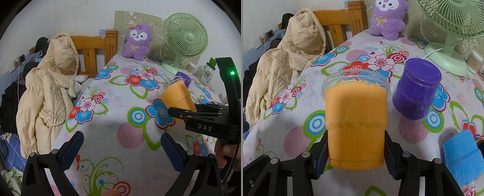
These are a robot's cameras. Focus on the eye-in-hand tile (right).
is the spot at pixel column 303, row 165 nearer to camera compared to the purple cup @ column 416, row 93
yes

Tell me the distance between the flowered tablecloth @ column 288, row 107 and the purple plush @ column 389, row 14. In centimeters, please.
approx. 40.9 cm

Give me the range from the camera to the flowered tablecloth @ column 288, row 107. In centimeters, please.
approx. 20.3 cm

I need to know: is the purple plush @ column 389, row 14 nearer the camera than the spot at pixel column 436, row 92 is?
no

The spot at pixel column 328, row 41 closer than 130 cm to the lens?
yes

